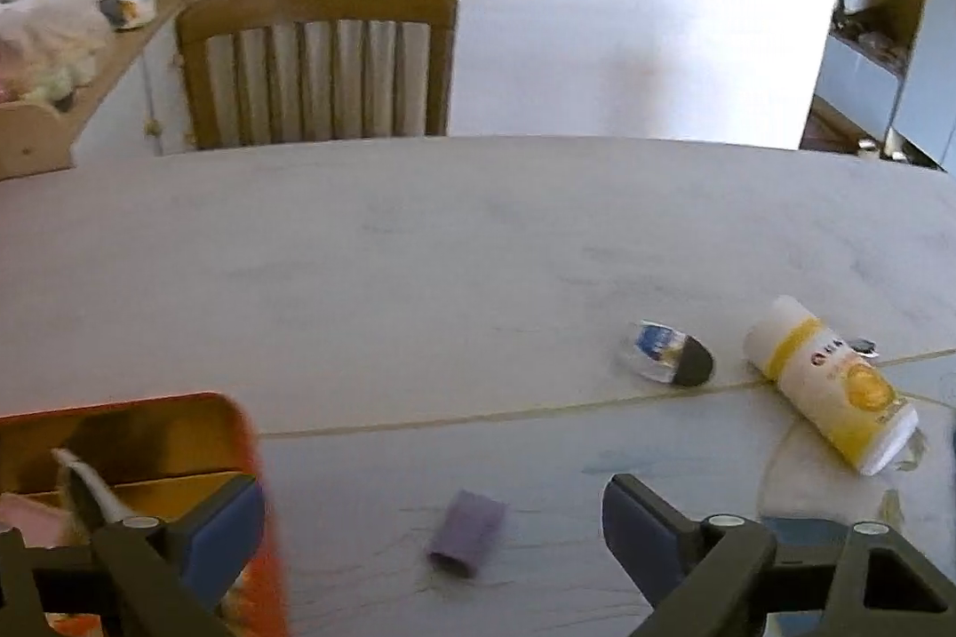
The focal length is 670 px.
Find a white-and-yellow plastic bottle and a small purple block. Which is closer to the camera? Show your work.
White-and-yellow plastic bottle: at (828, 397), depth: about 29.7 cm
Small purple block: at (466, 531), depth: about 26.6 cm
Depths: 26.6 < 29.7
Answer: small purple block
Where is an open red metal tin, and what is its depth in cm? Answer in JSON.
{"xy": [24, 446], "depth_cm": 24.8}
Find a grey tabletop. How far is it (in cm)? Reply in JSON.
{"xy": [399, 266], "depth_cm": 41.9}
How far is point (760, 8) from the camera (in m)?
1.116
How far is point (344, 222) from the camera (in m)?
0.455
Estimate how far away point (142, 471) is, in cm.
27.4
